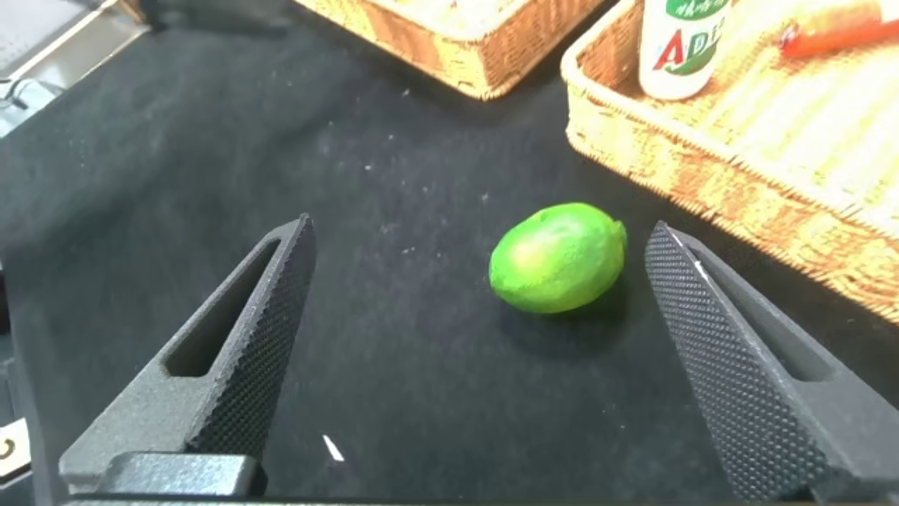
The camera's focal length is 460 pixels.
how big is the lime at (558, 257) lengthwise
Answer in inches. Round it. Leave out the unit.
3

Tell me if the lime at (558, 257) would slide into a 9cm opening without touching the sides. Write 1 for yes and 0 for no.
1

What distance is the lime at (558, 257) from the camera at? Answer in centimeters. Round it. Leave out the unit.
26

